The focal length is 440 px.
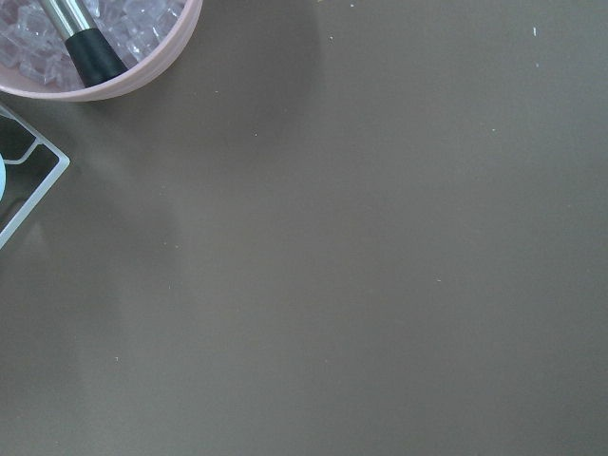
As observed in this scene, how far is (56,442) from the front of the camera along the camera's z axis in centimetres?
38.2

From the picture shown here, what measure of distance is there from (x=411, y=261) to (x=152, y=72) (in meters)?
0.25

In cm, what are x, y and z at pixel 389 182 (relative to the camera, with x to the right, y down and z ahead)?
(7.2, -4.0, 37.4)

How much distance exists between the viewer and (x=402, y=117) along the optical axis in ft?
1.22

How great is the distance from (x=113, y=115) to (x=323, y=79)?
0.18 metres

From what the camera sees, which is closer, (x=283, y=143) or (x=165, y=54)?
(x=165, y=54)

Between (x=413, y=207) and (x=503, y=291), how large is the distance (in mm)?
105

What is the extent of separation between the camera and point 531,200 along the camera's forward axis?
37.4cm

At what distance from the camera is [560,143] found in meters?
0.37

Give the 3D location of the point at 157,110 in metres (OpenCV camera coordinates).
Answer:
(-0.124, -0.101, 0.374)

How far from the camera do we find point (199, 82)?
1.223ft

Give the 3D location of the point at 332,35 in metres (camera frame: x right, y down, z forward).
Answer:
(0.024, -0.164, 0.371)

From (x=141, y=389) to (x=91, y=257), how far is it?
0.12 metres

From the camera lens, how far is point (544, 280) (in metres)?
0.38

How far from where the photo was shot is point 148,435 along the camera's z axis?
381mm

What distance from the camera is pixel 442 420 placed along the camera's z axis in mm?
380

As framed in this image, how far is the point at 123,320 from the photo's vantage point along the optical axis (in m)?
0.38

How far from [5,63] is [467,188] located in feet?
1.23

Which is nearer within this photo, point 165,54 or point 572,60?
point 165,54

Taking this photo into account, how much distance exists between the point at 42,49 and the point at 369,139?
260 millimetres
